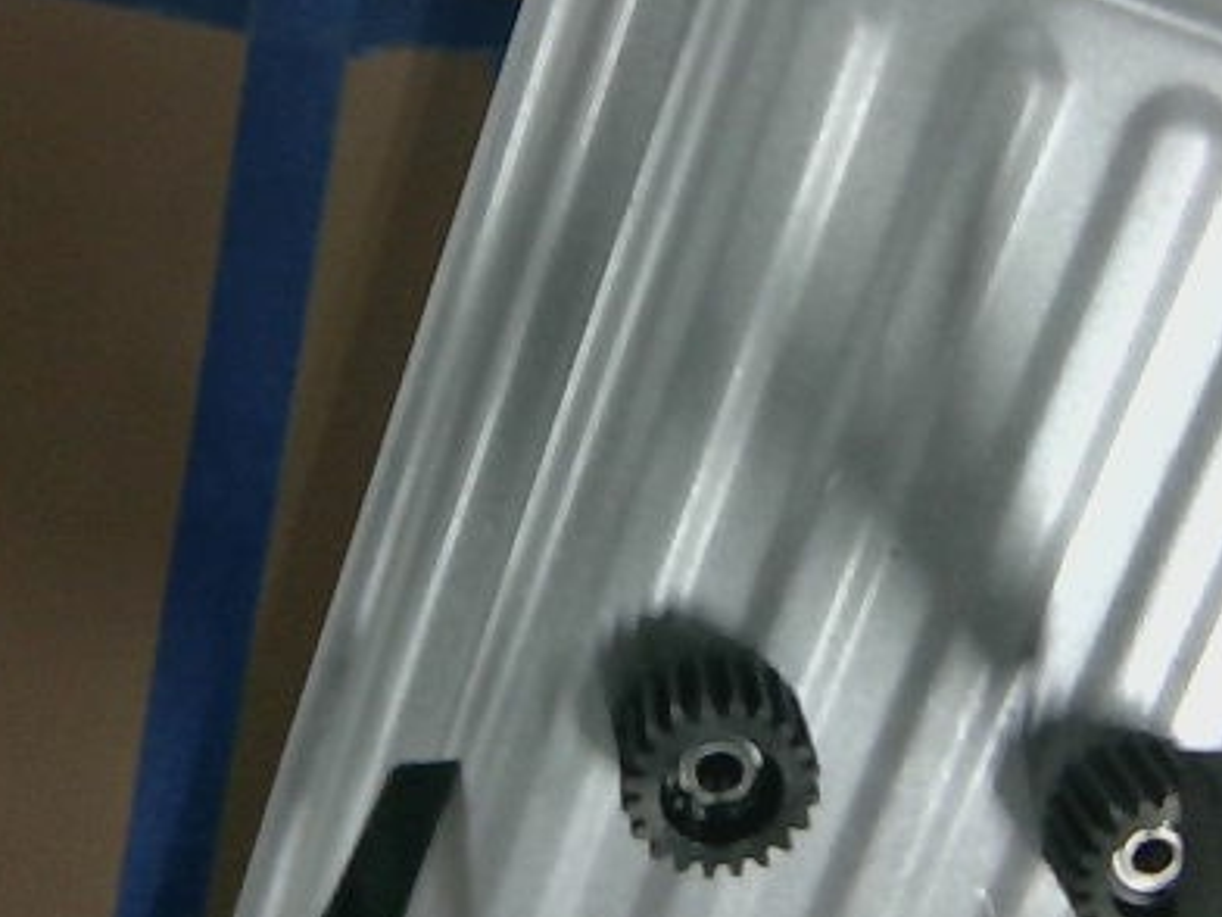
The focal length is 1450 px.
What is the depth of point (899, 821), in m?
0.171
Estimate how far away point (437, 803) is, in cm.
13.5
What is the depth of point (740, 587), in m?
0.164
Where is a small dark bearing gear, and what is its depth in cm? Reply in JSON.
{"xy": [1117, 806], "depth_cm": 16.1}
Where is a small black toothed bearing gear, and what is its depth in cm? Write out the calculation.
Location: (715, 743)
Edge pixels: (715, 637), (715, 871)
Size in pixels = 871 − 637 = 234 px
Real size ≈ 2.5 cm
Depth = focal length × real size / size in pixels = 1450 × 2.5 / 234 = 15.5 cm
